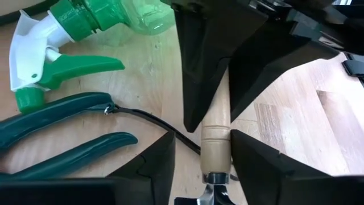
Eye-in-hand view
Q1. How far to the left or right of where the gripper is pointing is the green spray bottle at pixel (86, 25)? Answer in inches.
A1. Something like 3.5in left.

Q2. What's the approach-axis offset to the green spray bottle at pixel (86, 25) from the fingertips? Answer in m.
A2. The green spray bottle at pixel (86, 25) is 0.065m ahead.

